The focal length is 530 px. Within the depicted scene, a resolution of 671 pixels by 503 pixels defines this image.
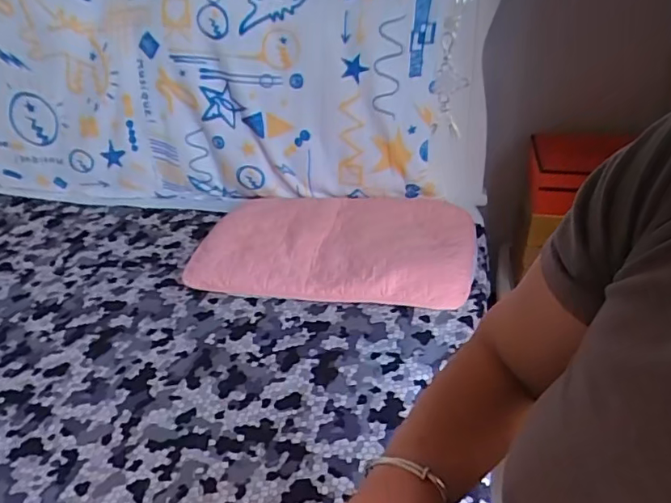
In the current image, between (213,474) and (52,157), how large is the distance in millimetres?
1654

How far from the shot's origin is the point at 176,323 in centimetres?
119.0

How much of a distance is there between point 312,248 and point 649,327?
3.754ft

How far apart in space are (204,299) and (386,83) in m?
0.76

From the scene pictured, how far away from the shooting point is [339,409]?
92.7 centimetres

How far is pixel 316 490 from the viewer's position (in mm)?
797

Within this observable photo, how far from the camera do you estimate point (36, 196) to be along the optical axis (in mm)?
2112

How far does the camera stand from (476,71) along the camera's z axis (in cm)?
143.6

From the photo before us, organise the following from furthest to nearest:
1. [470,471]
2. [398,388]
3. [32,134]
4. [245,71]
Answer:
[32,134] → [245,71] → [398,388] → [470,471]

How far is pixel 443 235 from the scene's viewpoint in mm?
1386

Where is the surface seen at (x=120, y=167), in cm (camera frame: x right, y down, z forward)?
(-78.3, -30.4, 190.7)

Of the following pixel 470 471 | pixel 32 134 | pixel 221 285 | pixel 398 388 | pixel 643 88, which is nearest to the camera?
pixel 470 471

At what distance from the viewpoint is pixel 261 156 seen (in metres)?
1.69

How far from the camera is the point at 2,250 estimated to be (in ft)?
5.43

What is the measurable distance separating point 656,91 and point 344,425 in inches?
48.89

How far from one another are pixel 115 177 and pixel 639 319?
77.98 inches

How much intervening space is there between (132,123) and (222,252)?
30.39 inches

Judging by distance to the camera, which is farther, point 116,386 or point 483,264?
point 483,264

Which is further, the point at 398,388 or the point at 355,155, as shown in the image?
the point at 355,155

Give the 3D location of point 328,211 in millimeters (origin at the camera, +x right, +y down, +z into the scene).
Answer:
(-20, -115, 1509)

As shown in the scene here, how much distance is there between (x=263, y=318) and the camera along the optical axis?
3.909 ft

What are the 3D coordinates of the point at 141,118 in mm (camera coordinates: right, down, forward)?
(-671, -461, 1820)

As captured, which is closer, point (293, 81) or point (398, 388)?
point (398, 388)
